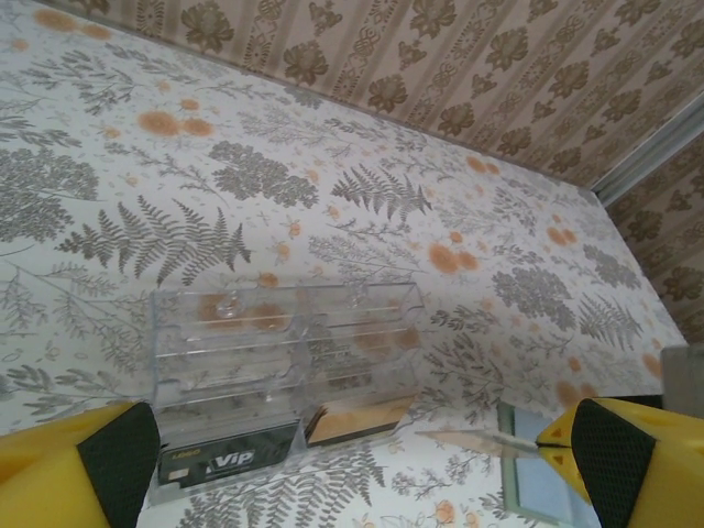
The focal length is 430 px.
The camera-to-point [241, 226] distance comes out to 43.4 centimeters.
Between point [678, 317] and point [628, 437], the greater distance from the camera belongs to point [678, 317].
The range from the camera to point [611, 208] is 94.5 centimeters.
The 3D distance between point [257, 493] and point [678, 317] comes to 82.5 centimeters.
